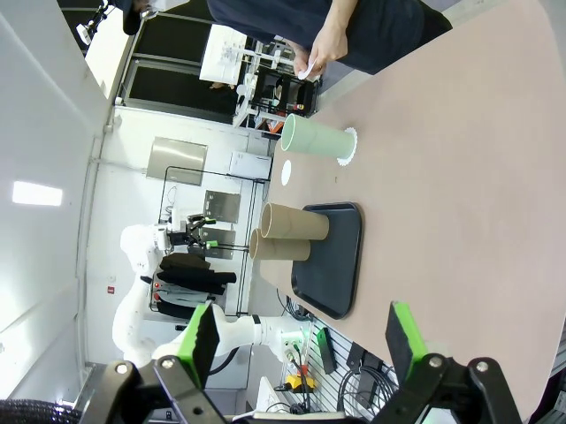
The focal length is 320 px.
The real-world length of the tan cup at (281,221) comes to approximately 170 mm.
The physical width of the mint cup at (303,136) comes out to 71 mm.
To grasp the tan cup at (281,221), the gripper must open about 73 mm.
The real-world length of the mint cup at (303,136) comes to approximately 174 mm.
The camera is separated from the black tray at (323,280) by 786 mm.
